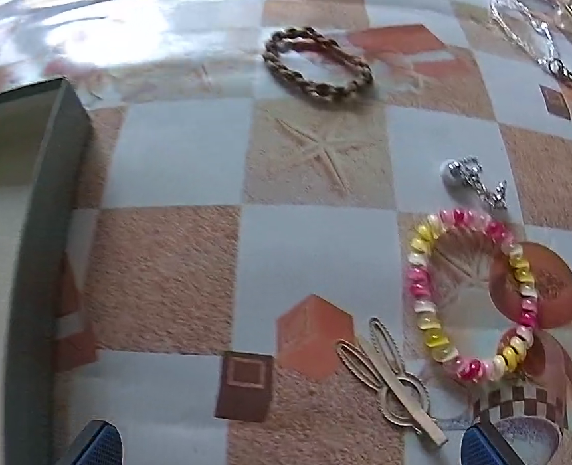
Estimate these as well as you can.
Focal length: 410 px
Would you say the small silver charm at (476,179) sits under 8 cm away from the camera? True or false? False
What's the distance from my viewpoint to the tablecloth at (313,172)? 18.3 cm
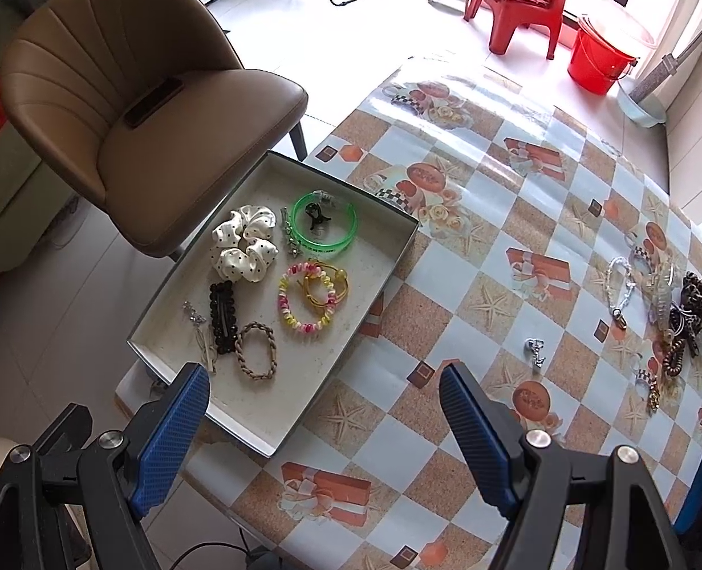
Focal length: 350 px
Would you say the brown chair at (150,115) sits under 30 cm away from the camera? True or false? False
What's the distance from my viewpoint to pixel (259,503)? 30.9 cm
